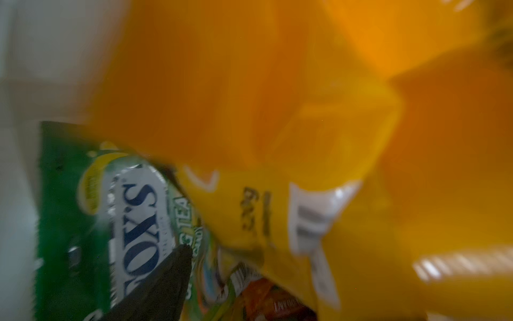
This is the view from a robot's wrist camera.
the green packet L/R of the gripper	Left
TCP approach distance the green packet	1.5 cm
